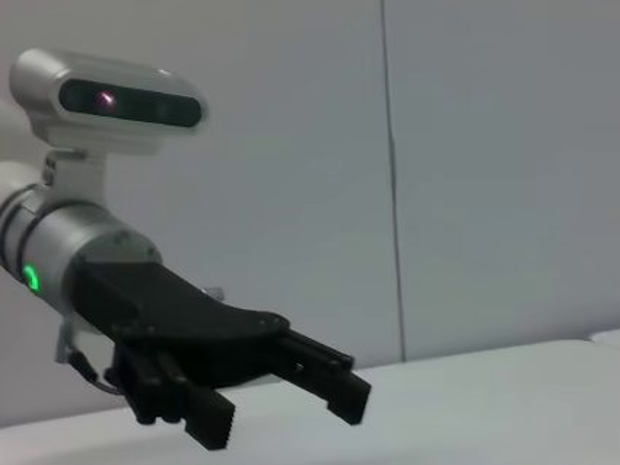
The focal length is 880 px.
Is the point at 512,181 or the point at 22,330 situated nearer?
the point at 22,330

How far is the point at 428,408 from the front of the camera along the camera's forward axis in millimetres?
716

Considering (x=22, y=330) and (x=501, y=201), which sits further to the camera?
(x=501, y=201)

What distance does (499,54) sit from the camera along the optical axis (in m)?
0.90

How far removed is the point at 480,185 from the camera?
903 mm

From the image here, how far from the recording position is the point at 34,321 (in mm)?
772

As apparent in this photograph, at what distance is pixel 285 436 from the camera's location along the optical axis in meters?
0.68

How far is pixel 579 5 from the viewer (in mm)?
920

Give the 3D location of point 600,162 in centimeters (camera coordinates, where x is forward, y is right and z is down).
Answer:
(94.7, 31.3, -7.6)

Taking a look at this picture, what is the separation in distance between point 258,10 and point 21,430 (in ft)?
1.38

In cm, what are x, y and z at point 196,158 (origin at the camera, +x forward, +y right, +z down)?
(80.7, -10.2, -6.7)

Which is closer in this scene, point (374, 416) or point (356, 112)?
point (374, 416)

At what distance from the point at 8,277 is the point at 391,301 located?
14.07 inches

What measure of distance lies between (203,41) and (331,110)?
133 millimetres

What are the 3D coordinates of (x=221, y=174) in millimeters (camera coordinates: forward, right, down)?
(816, -81, -53)

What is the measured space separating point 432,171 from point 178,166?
0.25 m

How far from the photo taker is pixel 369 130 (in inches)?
33.82

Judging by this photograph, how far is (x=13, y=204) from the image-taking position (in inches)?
19.90

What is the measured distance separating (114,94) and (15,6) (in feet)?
1.04

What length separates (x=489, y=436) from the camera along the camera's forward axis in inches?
24.99

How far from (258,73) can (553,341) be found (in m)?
0.41
